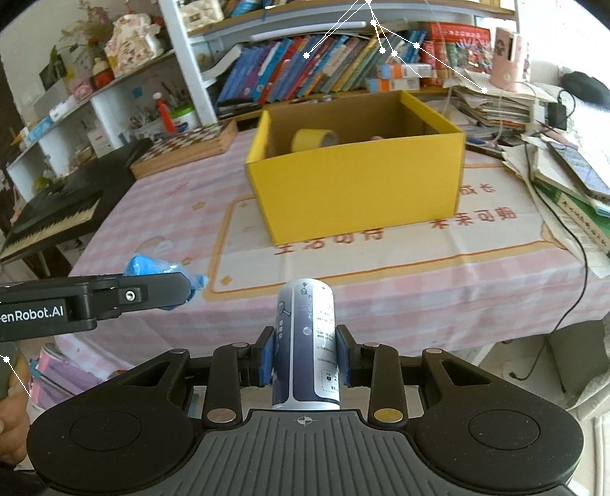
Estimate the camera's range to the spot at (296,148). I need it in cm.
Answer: 38.4 cm.
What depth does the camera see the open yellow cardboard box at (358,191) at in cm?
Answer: 30.4 cm.
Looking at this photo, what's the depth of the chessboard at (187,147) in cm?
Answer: 61.4 cm.
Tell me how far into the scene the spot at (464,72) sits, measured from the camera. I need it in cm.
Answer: 56.0 cm.
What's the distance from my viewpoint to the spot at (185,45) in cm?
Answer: 53.1 cm.
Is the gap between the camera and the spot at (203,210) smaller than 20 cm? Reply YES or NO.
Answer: NO.
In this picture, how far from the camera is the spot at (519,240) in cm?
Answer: 28.7 cm.
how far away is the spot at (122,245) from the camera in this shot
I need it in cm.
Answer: 45.1 cm.
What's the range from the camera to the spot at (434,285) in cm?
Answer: 27.5 cm.
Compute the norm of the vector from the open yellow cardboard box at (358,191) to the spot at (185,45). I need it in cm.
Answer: 65.6 cm.
